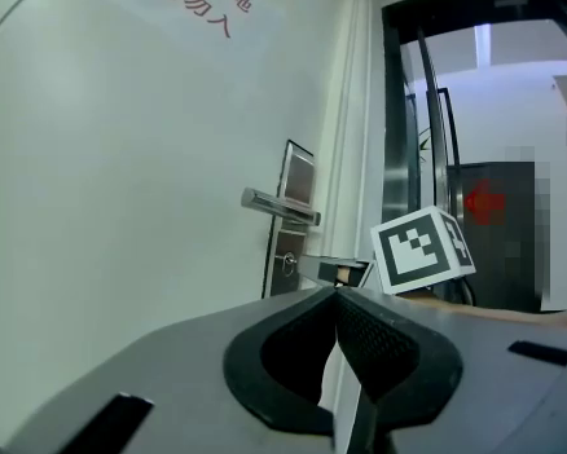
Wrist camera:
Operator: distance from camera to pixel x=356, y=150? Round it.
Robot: 15 in
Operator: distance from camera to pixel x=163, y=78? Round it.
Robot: 7 in
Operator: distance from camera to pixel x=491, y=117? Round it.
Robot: 68 in
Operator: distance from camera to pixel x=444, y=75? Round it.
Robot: 88 in
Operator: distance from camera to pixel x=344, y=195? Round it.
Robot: 15 in
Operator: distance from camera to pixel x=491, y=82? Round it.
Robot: 64 in
